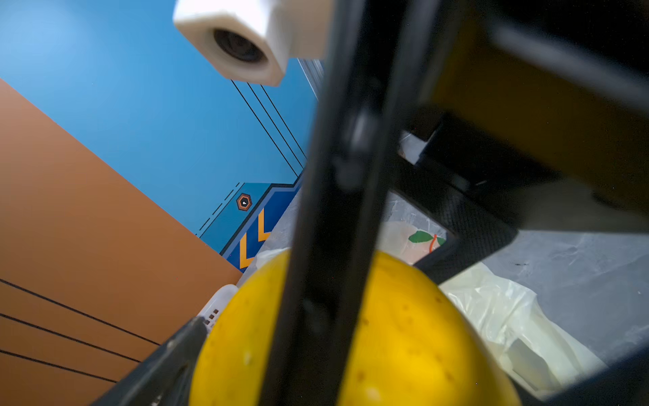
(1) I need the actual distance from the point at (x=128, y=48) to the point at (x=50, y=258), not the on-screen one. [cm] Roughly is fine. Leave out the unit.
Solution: 37
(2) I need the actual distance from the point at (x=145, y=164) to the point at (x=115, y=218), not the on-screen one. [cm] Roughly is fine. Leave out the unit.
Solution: 11
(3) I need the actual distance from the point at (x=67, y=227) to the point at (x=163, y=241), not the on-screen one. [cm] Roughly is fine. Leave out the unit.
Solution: 14
